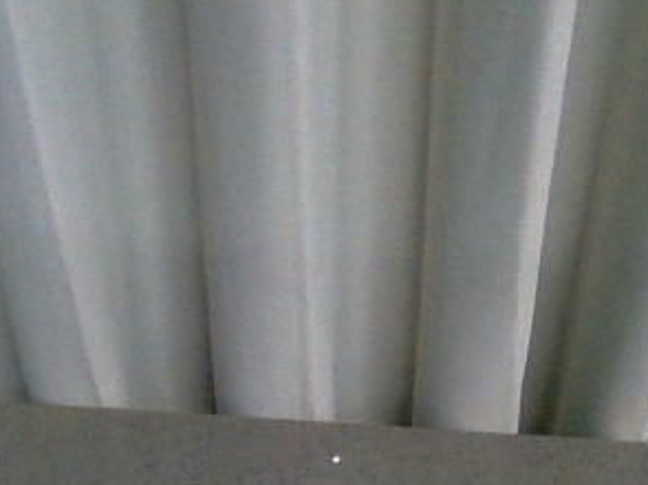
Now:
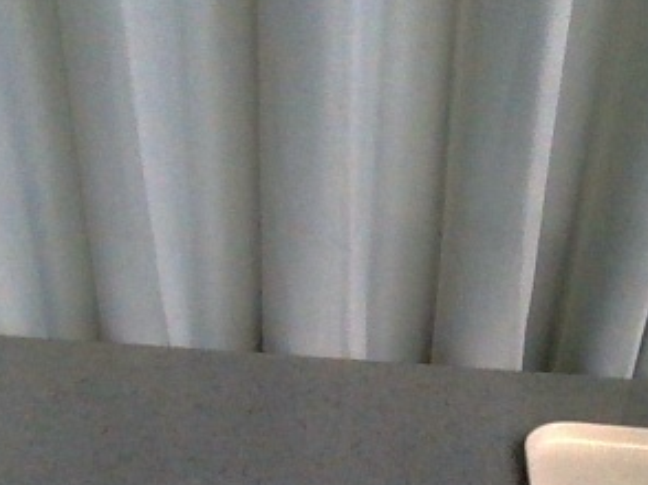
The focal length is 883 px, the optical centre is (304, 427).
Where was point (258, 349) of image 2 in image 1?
[209, 408]
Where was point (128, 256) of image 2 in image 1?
[45, 306]
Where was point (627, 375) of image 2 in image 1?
[643, 438]
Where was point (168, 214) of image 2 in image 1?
[89, 256]
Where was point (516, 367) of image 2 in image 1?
[511, 429]
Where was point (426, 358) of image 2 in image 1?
[404, 416]
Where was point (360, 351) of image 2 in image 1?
[326, 410]
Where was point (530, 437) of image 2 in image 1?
out of view
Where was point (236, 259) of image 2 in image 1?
[177, 304]
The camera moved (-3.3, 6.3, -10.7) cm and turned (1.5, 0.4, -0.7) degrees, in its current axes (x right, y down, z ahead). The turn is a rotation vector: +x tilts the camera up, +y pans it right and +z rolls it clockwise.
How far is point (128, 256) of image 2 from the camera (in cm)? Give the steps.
In image 1: (45, 306)
Lens distortion: small
Without the rotation = (45, 306) rotated by (-1.5, -0.4, 0.7) degrees = (41, 326)
Parallax in x = 41 - 128 = -87 px
Pixels from centre = 41 - 304 = -263 px
Depth = (focal length * move right - pixels from centre * move ahead) / parallax = (883 * (-3.3) - (-263) * (-10.7)) / (-87) = (-2913.9 - 2814.1) / (-87) = -5728 / (-87) = 65.8 cm
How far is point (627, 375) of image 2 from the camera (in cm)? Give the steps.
In image 1: (643, 438)
Lens distortion: small
Without the rotation = (643, 438) rotated by (-1.5, -0.4, 0.7) degrees = (636, 465)
Parallax in y = 465 - 375 = 90 px
Pixels from centre = 465 - 427 = 38 px
Depth = (focal length * move down - pixels from centre * move ahead) / parallax = (883 * 6.3 - 38 * (-10.7)) / 90 = (5562.9 - (-406.6)) / 90 = 5969.5 / 90 = 66.3 cm
